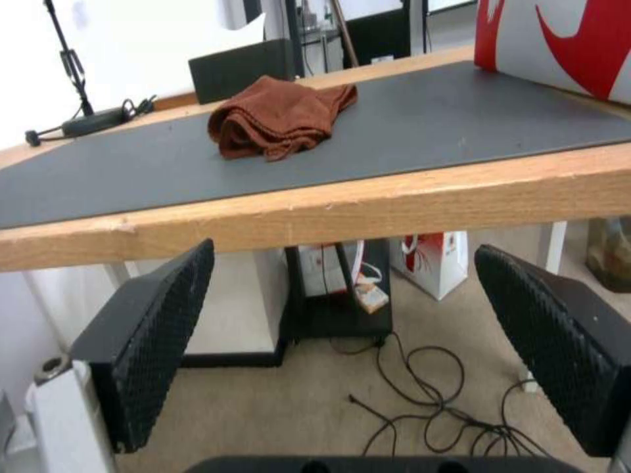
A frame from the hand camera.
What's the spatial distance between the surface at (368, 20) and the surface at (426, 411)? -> 2.416 meters.
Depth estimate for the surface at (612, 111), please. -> 0.279 meters.
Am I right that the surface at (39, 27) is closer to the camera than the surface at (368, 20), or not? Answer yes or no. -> Yes.
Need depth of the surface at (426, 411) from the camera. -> 1.021 meters.
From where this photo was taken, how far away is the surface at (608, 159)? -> 0.226 meters.
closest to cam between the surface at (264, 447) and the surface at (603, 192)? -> The surface at (603, 192).
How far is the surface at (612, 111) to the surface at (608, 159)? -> 0.085 meters.
